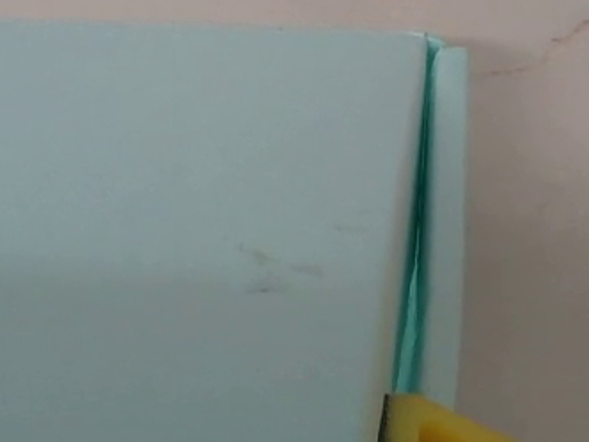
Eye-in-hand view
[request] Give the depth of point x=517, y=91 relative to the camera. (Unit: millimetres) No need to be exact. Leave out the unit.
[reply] 170
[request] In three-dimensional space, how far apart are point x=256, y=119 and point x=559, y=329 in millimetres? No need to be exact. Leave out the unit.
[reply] 80
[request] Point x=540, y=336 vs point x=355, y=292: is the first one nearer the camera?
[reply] nope
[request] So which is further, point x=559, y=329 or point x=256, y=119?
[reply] point x=559, y=329
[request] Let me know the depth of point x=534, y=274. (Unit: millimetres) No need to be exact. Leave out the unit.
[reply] 151
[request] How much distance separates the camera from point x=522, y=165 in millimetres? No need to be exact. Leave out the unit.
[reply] 162
